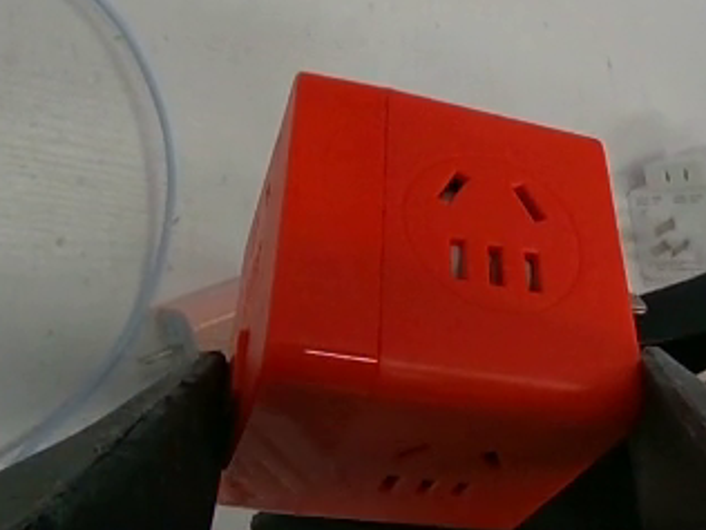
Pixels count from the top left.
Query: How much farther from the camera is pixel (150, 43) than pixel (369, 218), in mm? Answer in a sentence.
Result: Pixel (150, 43) is 206 millimeters farther back.
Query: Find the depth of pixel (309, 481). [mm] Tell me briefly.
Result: Depth: 147 millimeters.
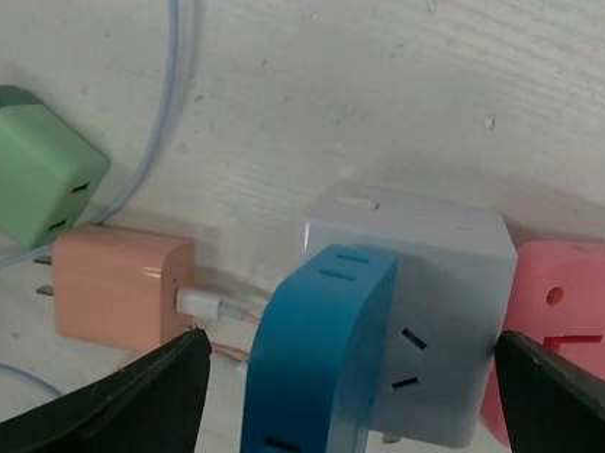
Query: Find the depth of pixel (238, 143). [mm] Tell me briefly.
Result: Depth: 209 millimeters.
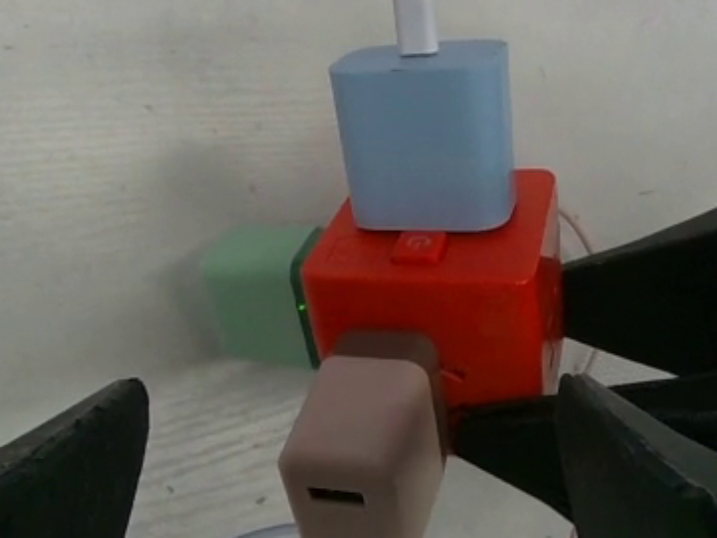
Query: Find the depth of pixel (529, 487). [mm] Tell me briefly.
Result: Depth: 194 millimeters.
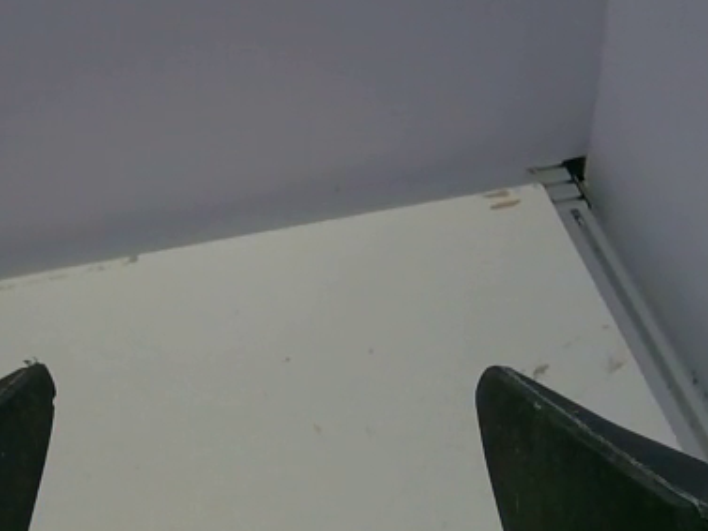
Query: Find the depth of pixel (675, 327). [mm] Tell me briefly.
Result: Depth: 660 millimeters.
